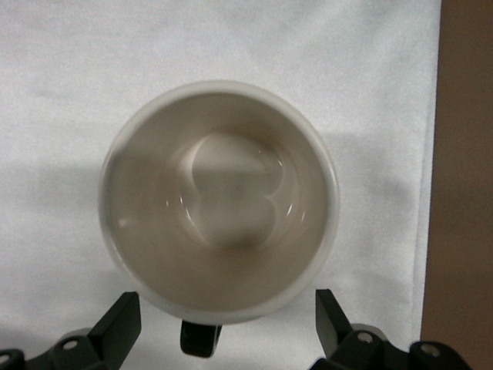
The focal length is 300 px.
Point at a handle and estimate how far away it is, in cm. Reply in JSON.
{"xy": [199, 338], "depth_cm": 14.3}
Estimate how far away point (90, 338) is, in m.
0.112
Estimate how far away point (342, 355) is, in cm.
9.3
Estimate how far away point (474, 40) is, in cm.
19.1
